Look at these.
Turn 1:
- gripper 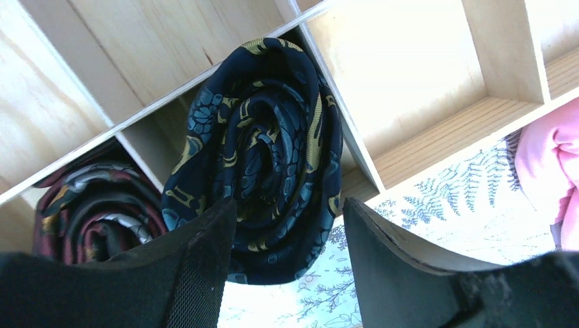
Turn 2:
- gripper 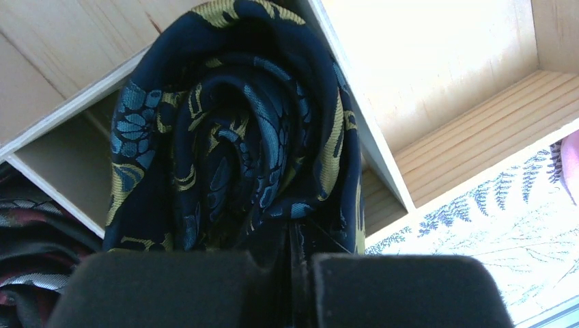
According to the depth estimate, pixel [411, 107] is 16.3 cm from the camera.
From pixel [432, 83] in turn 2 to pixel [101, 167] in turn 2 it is 16.9 cm.
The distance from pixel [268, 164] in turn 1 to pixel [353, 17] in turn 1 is 11.0 cm.
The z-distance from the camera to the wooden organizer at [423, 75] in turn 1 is 20.7 cm.
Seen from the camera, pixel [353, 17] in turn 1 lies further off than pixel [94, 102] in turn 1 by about 4.4 cm.
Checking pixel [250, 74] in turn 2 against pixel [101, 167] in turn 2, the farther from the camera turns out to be pixel [101, 167] in turn 2.
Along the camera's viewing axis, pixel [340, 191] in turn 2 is 9.5 cm out.
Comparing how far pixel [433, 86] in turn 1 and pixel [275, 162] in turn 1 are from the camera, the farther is pixel [433, 86] in turn 1.
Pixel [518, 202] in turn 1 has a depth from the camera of 25.2 cm.
